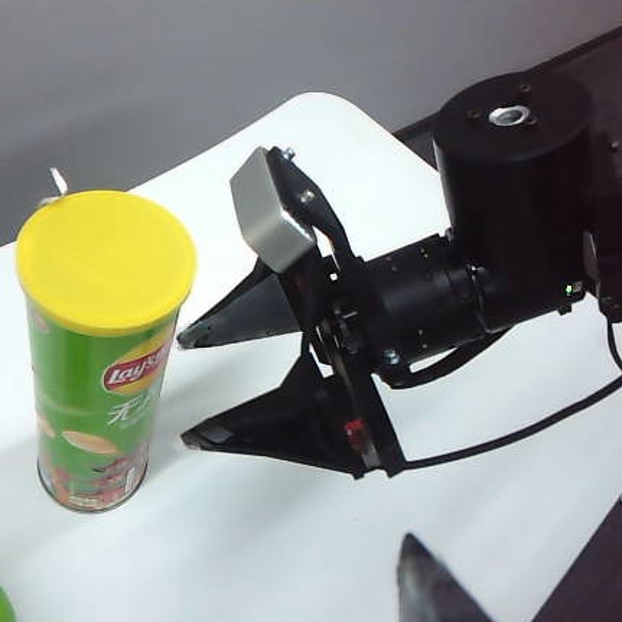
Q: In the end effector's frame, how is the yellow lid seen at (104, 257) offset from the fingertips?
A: left 4.6 centimeters / down 3.2 centimeters / forward 16.5 centimeters
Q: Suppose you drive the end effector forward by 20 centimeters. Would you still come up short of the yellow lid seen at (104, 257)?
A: nope
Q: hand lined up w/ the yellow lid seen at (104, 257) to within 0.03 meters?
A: nope
